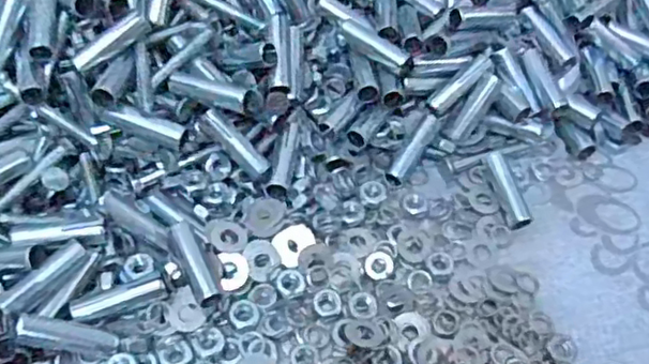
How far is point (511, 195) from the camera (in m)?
0.329
